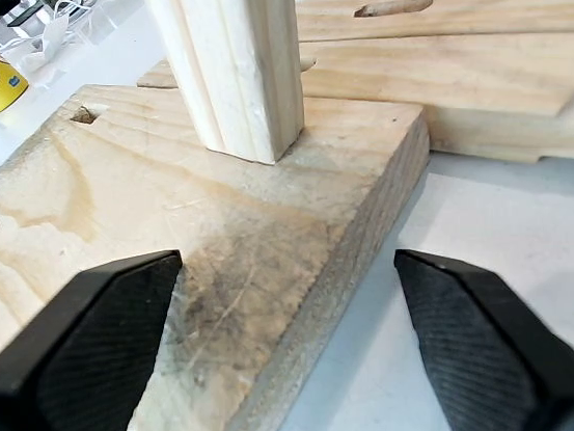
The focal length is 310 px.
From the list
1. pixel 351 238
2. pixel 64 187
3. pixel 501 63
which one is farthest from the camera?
pixel 64 187

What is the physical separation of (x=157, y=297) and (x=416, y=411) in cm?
7.5

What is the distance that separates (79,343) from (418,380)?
84mm

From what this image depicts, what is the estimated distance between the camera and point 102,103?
8.58 inches

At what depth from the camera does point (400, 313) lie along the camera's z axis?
0.099 metres

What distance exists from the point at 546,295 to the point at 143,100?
0.721ft

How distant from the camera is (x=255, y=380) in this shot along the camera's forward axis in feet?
0.241

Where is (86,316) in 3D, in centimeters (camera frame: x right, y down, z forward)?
(-3.8, 1.9, 5.8)

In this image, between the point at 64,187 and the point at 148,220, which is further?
the point at 64,187

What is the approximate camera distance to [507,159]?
0.382 feet

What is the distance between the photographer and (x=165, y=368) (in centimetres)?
8.0

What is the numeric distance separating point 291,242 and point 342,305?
30mm

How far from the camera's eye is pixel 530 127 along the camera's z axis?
104mm

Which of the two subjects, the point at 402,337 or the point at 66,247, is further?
the point at 66,247

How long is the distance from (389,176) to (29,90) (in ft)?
1.883

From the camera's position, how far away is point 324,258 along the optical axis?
0.276 ft

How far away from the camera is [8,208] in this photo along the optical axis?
0.566 ft

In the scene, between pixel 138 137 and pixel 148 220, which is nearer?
pixel 148 220

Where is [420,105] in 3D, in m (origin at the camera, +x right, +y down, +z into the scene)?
(0.049, -0.040, 0.119)

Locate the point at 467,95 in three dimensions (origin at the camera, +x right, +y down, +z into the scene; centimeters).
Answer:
(6.4, -4.2, 11.5)

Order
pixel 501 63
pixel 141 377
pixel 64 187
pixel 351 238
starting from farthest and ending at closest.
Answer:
pixel 64 187 → pixel 501 63 → pixel 351 238 → pixel 141 377

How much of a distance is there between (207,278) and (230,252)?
11 millimetres

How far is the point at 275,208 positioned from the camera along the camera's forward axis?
0.101 meters
